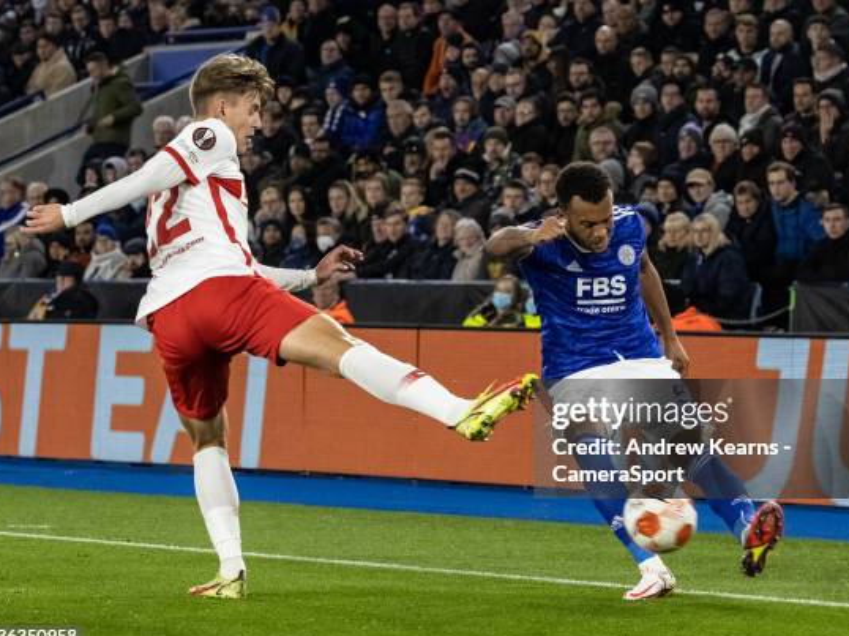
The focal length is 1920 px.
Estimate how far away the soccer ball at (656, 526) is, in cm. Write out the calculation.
Endpoints: (625, 525), (697, 525)
Actual size ≈ 31.0 cm
Size in pixels = 697 - 625 = 72 px
Depth = focal length · actual size / size in pixels = 1920 · 31.0 / 72 = 826.7 cm
